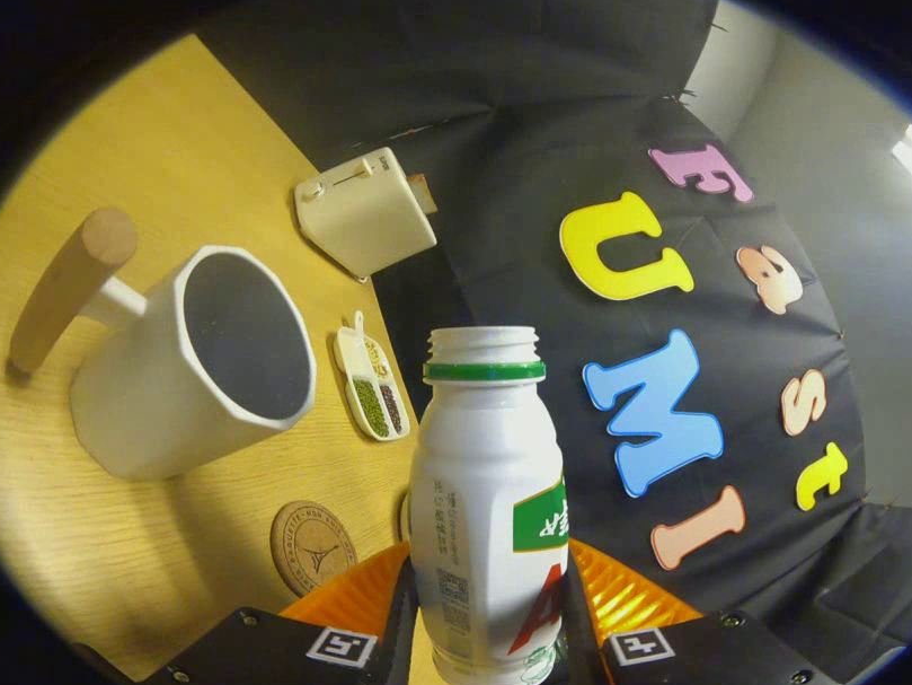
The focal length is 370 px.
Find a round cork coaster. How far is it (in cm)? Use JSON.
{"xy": [313, 552], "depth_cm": 22.3}
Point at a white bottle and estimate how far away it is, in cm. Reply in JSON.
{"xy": [489, 493], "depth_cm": 9.5}
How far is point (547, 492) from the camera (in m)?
0.101
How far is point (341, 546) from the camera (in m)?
0.260
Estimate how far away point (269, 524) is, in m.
0.198
